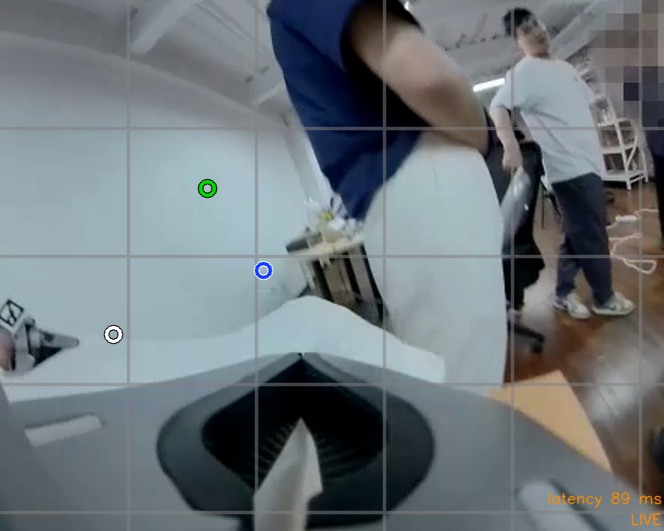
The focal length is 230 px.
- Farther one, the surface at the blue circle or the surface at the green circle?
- The surface at the blue circle is farther.
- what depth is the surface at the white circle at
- Roughly 0.84 m from the viewpoint.
